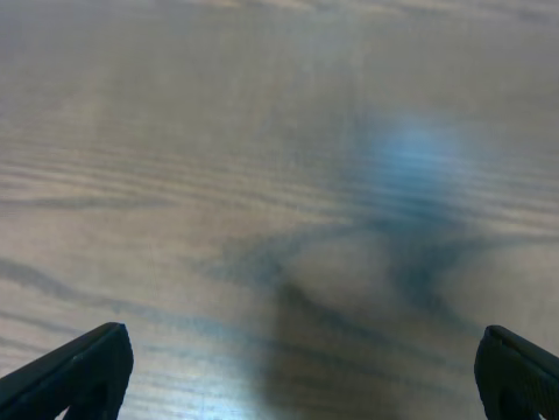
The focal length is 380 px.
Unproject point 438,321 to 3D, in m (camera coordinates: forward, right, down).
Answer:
(0.200, 0.086, 0.060)

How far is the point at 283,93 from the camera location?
27.1 cm

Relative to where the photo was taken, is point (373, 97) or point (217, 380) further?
point (373, 97)

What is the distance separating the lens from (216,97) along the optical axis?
10.82 inches

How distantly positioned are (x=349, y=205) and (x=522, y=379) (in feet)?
0.532

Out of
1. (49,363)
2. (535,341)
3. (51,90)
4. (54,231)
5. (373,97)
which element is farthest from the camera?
(51,90)

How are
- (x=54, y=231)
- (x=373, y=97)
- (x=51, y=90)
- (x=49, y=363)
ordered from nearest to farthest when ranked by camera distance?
(x=49, y=363) < (x=54, y=231) < (x=373, y=97) < (x=51, y=90)

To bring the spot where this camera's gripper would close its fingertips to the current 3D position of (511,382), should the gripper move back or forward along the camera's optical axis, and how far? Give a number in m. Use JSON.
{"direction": "back", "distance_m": 0.018}

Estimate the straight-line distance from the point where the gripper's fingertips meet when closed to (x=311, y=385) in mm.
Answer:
114

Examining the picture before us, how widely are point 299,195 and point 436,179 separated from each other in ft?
0.284

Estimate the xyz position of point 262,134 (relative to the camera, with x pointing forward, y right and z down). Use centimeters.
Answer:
(25.8, -1.1, -5.1)

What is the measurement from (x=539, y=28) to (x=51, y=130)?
370 millimetres

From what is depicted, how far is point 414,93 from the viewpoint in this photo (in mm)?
261

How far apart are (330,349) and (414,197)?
103 millimetres

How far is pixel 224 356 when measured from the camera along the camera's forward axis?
8.01 inches

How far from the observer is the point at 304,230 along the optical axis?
0.228 meters

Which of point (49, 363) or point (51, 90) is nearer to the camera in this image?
point (49, 363)

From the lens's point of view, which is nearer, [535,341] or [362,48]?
[535,341]

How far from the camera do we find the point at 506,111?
249 mm

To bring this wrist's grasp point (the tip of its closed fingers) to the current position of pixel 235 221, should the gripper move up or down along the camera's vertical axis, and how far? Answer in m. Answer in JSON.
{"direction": "up", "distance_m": 0.027}

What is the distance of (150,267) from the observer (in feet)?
0.745

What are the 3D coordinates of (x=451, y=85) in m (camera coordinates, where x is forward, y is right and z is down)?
(0.262, 0.122, -0.088)

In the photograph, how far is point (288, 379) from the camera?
0.196 metres

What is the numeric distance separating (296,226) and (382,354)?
86mm

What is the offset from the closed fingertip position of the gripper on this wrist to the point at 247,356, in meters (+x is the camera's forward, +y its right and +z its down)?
(0.107, -0.021, 0.044)

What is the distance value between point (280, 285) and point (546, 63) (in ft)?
0.818

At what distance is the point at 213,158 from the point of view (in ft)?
0.832
